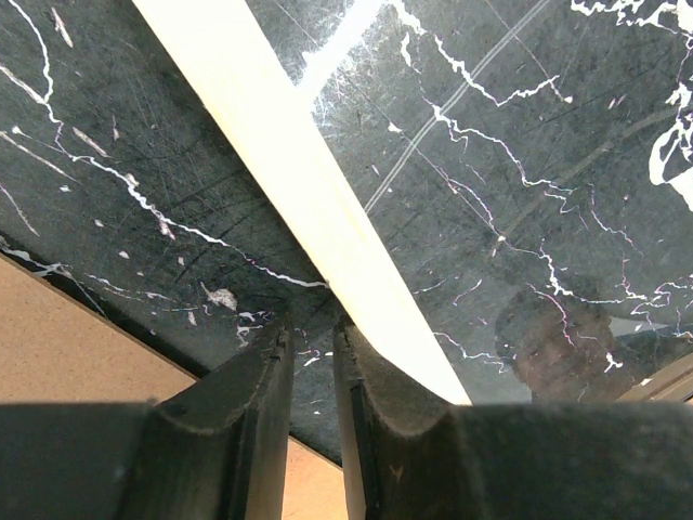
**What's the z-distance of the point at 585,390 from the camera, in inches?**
8.9 inches.

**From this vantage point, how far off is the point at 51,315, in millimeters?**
116 millimeters.

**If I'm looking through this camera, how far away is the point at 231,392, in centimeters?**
8.2 centimeters.

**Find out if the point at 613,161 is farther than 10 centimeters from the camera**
Yes.

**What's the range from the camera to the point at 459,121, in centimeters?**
13.8 centimeters.

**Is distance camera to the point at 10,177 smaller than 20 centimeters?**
Yes.

